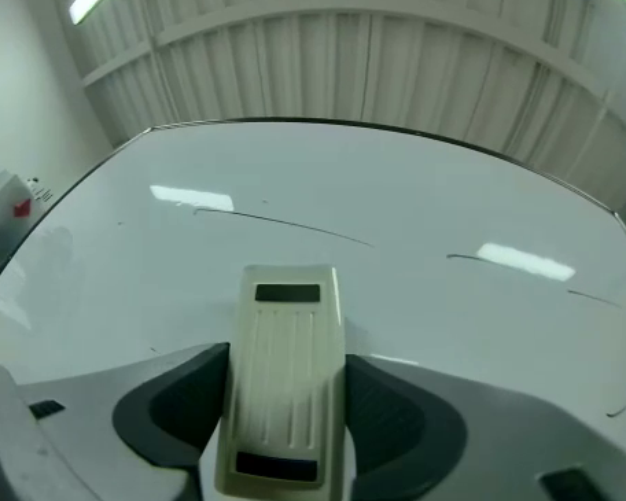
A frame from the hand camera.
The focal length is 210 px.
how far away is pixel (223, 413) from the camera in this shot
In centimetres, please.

7.0

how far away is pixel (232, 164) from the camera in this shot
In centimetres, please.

24.8

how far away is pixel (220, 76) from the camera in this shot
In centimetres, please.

119.3

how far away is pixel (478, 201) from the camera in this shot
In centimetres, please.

20.4

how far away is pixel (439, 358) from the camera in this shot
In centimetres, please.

11.0

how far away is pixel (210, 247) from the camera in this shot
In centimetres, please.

16.1

